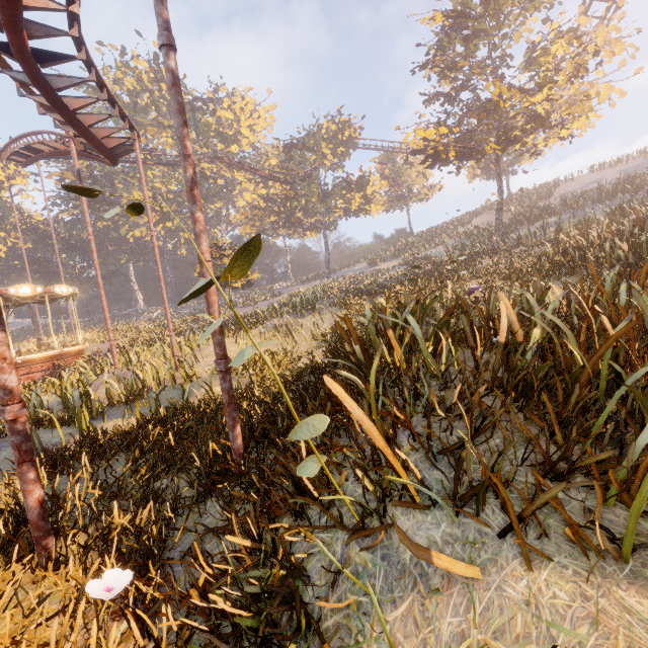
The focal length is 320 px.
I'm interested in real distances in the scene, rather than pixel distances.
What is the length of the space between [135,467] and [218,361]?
108 inches

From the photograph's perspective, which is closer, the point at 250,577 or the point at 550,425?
the point at 250,577

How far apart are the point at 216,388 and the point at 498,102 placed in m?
19.8

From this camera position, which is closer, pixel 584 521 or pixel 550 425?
pixel 584 521

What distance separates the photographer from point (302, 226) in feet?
164

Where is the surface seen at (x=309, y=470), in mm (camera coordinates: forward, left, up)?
(2053, 93, -927)

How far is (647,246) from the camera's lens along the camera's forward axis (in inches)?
397

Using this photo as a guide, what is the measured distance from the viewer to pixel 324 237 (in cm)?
4453

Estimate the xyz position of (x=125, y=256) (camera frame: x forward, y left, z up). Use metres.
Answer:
(71.50, 43.91, 14.86)

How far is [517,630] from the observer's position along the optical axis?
1.43 meters

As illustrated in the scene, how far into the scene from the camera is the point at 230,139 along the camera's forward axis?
47.3m

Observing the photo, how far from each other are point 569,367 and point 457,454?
2309 millimetres

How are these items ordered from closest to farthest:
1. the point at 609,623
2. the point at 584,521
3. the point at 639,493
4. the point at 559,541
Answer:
the point at 609,623, the point at 639,493, the point at 559,541, the point at 584,521

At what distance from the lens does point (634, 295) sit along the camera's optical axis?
2.71m

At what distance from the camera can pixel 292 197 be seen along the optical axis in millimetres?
39875

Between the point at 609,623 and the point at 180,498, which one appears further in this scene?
the point at 180,498

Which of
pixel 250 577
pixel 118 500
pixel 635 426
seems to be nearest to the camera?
pixel 250 577

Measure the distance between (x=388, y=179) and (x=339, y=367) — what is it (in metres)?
48.2

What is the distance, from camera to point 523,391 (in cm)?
306

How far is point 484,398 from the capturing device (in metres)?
3.07

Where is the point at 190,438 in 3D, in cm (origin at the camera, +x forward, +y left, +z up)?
(642, 264, -228)

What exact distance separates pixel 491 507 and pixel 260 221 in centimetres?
5338

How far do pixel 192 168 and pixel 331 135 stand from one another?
4325cm
